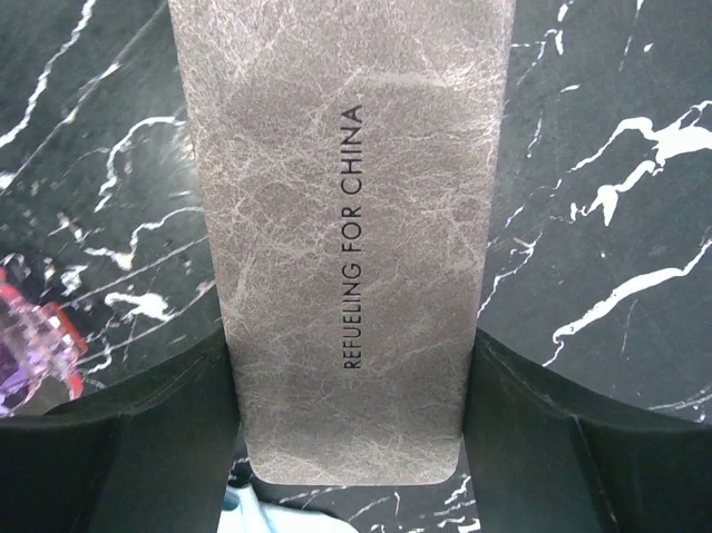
viewer distance to the spot at pixel <126, 75>:
11.8 cm
viewer distance to the spot at pixel <295, 130>:
9.0 cm
more remote of the spot at pixel <467, 183> and the spot at pixel <55, 345>:
The spot at pixel <55, 345>
estimated depth of the spot at pixel <156, 181>:
13.1 cm
